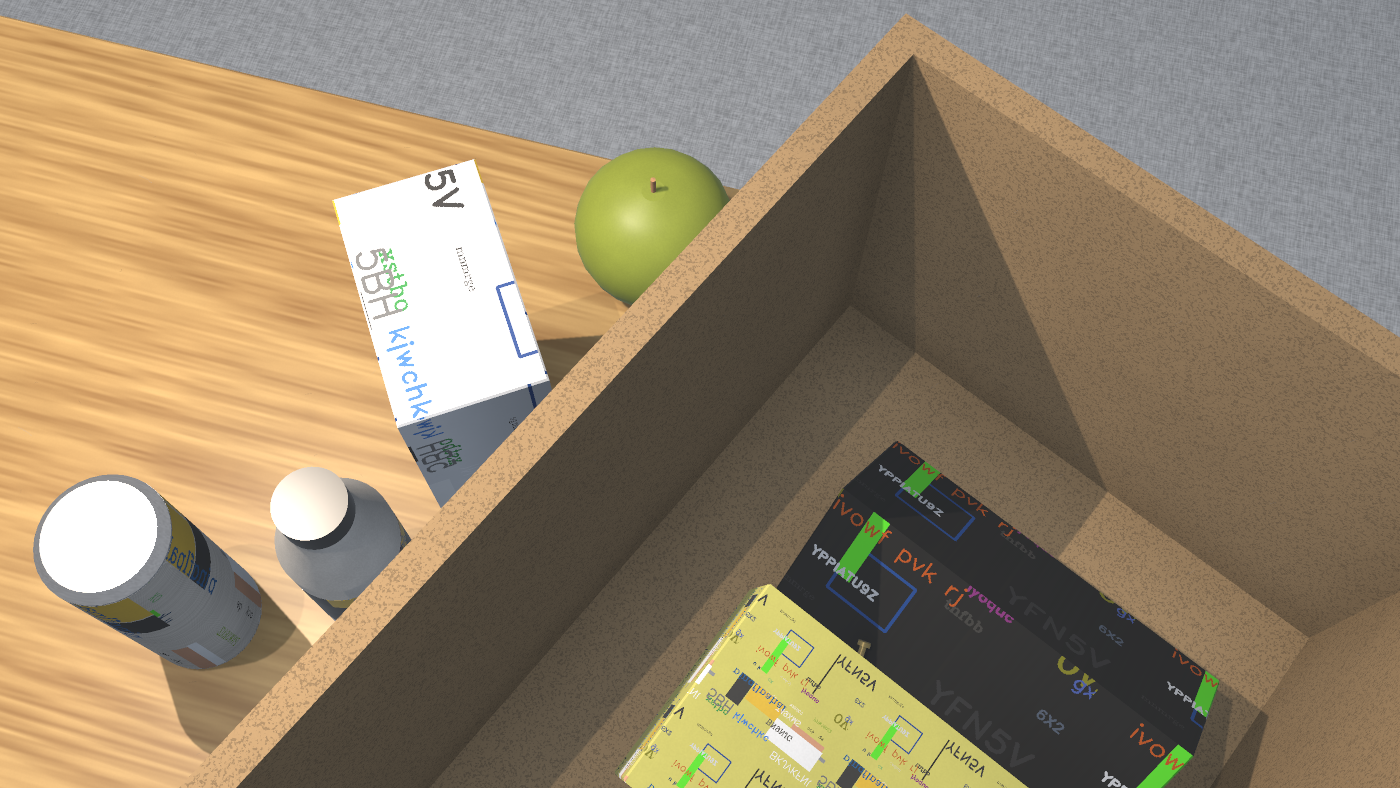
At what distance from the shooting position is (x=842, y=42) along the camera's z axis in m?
1.644

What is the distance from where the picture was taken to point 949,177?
0.572 m

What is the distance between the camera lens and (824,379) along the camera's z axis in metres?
0.710

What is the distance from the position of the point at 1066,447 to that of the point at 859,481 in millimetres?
139

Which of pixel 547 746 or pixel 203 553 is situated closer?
pixel 203 553

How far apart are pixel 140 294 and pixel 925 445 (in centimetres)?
41.3

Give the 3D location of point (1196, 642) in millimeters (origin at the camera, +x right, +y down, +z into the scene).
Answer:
(235, 118, 661)

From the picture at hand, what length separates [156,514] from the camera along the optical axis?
54.4 cm

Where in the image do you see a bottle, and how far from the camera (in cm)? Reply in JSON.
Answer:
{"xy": [333, 535], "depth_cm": 54.1}

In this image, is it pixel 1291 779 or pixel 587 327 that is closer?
pixel 1291 779

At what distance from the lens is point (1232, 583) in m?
0.672

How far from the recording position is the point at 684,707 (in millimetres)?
512

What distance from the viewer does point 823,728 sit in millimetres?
518

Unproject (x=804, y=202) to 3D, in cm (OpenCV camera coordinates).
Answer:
(4.0, -7.3, 53.0)

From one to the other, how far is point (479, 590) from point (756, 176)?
179mm

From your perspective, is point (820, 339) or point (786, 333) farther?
point (820, 339)

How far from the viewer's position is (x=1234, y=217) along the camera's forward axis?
1560mm

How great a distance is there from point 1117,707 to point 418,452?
11.61 inches
